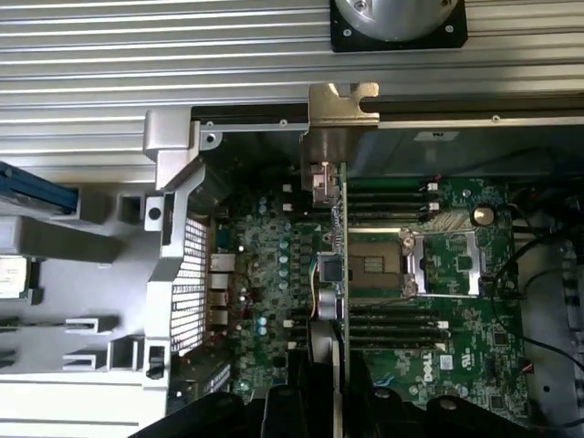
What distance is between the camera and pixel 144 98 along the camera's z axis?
439mm

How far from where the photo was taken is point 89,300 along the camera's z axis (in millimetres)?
395

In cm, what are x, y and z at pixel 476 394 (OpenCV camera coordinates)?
(17.8, 16.5, 34.1)

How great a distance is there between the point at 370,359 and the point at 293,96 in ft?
1.00

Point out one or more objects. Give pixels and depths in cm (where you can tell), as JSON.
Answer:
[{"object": "gpu", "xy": [339, 246]}, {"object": "processor socket", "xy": [375, 265], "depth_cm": 36.6}, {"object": "motherboard", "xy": [457, 360], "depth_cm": 34.7}]

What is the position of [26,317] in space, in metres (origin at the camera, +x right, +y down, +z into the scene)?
(-0.294, 0.105, 0.396)

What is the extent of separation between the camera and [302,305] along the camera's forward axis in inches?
14.41

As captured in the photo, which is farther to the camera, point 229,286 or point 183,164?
point 229,286

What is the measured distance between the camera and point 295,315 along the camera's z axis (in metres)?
0.36

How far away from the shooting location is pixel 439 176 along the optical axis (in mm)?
367

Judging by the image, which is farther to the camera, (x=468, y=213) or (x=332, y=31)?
(x=332, y=31)

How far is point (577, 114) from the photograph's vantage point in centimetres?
22.9

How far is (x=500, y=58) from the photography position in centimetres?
41.5

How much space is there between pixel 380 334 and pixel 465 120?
21.4 cm

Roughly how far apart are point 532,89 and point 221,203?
37.4 centimetres

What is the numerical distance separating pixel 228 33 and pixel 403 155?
0.28 metres

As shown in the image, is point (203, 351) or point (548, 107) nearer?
point (548, 107)

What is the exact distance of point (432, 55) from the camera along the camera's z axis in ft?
1.39
